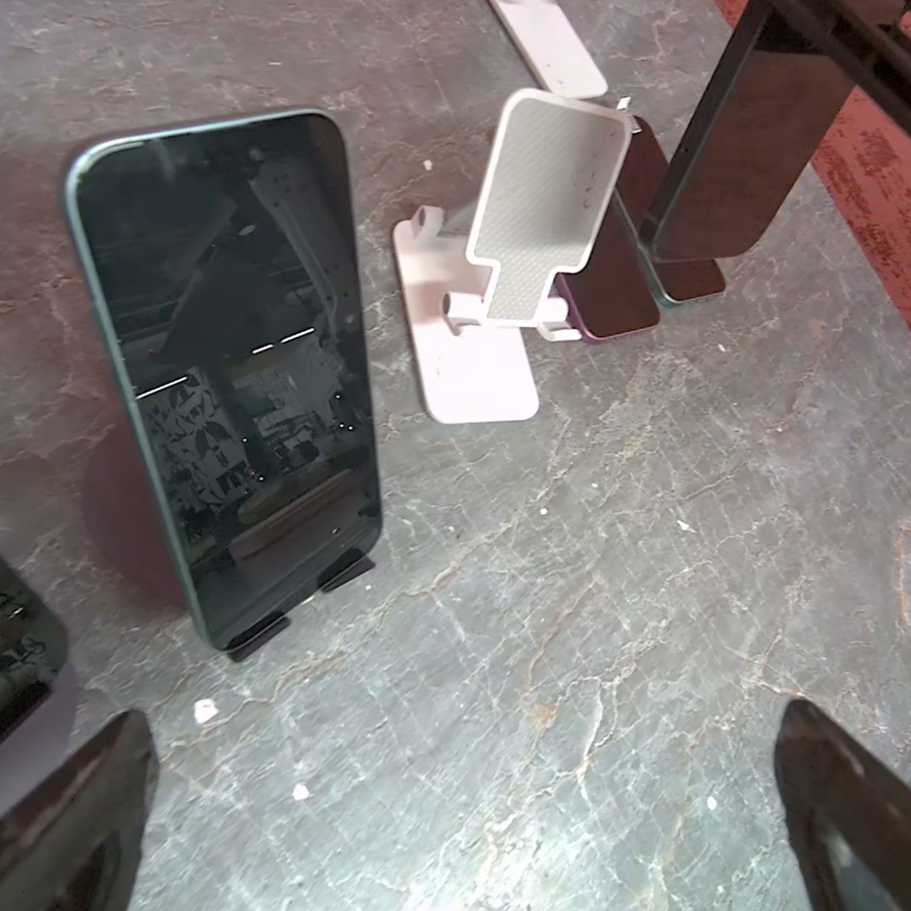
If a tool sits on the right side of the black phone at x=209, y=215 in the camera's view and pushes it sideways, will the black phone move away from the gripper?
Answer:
yes
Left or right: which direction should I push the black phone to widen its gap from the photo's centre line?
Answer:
left
